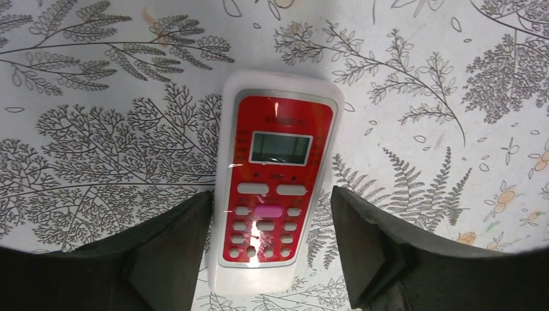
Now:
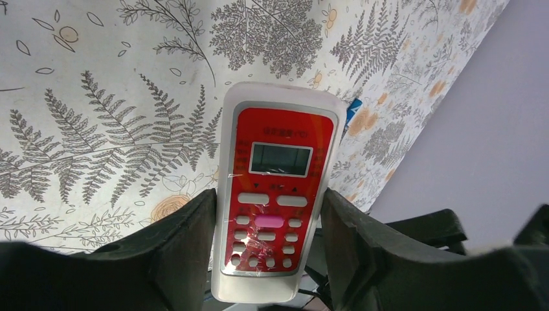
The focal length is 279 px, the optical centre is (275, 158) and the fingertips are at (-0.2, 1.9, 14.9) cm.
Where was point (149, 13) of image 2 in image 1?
[397, 87]
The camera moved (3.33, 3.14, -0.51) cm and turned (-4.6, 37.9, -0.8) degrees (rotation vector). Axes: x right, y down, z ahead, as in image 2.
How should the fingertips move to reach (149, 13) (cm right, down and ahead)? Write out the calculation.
In image 1: (397, 87)
Lens distortion: small
With the camera's turn undone = (397, 87) rotated by (4.6, -37.9, 0.8) degrees = (206, 67)
Shift in x = 206 − 149 = 57 px
Pixels from centre = 206 − 275 = -69 px
Depth = (focal length × move right − pixels from centre × move ahead) / shift = (279 × 3.33 − (-69) × (-0.51)) / 57 = (929.07 − 35.19) / 57 = 893.88 / 57 = 15.7 cm
Right of the camera = (x − centre x) × depth / focal length = (149 − 275) × 15.7 / 279 = -7.1 cm
Down from the camera = (y − centre y) × depth / focal length = (13 − 158) × 15.7 / 279 = -8.2 cm
Offset = (right, down, depth) − fingertips = (-7.1, -8.2, 15.7) − (-0.2, 1.9, 14.9) = (-6.9, -10.1, 0.8) cm
Is that point where the fingertips would close? no
